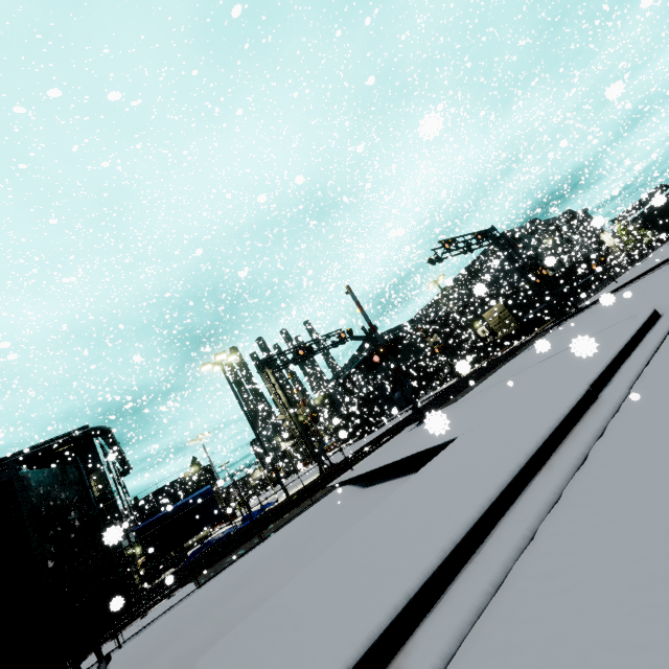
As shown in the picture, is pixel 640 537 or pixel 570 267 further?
pixel 570 267

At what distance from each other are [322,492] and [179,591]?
17.8 feet

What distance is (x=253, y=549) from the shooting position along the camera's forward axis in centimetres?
1080

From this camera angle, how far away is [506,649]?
2000 millimetres

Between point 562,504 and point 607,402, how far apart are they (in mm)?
2224

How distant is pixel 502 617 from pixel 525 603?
0.18 m

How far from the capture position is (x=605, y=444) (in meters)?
3.63

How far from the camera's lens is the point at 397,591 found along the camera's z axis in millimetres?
2742

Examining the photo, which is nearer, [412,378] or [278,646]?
[278,646]

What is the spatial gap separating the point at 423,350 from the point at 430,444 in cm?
4434

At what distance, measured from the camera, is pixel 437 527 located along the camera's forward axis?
350cm

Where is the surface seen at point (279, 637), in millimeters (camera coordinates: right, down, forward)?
(-542, 2991, 3307)

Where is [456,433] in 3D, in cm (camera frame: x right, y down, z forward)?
(283, 230, 778)

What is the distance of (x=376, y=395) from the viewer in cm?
5166

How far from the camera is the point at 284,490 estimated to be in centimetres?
2005

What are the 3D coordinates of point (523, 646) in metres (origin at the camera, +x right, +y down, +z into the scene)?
(1.10, 1.82, 1.96)

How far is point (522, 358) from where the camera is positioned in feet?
59.6

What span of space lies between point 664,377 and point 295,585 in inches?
219

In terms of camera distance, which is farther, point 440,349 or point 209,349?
point 440,349

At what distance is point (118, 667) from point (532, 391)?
36.1 feet

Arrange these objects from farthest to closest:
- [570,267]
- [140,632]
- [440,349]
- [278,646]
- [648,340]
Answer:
1. [570,267]
2. [440,349]
3. [140,632]
4. [648,340]
5. [278,646]

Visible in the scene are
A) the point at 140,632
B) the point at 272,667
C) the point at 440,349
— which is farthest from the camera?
the point at 440,349

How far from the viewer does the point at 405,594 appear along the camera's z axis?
2.63 meters
